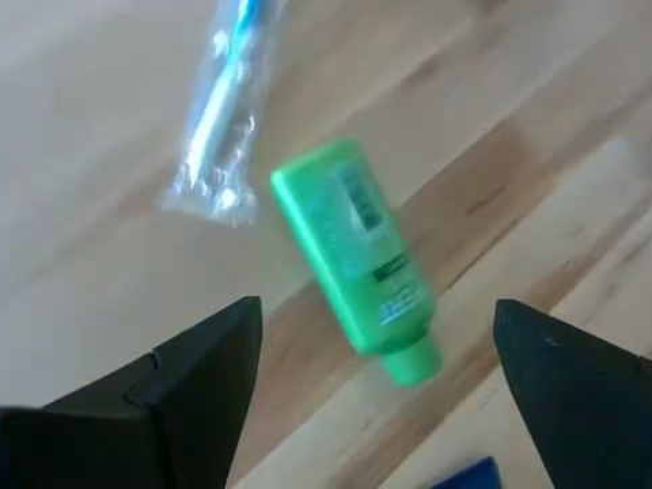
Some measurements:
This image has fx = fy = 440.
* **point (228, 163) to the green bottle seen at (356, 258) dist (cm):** 6.5
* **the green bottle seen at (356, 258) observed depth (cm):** 16.7
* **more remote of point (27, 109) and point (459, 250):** point (459, 250)
